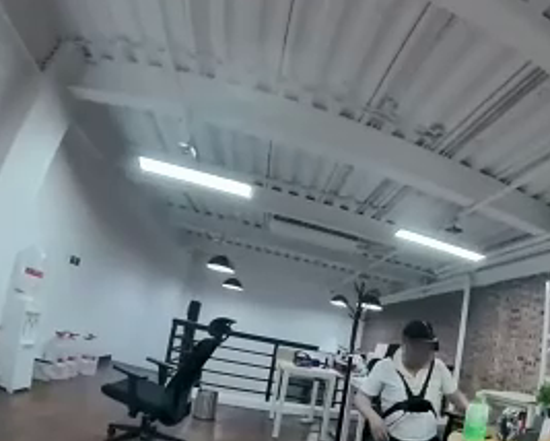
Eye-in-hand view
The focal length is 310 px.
the spot at pixel <491, 155> z distance from camera	3.74 metres
the spot at pixel <225, 19> z distance from camera	3.35 metres
the spot at pixel <157, 116> z distance from camera	5.52 metres
the spot at pixel <518, 15> z distance from camera	1.82 metres
the spot at pixel <511, 219> z distance from camera	4.08 metres
the spot at pixel <266, 95> z distance from camera	4.24 metres
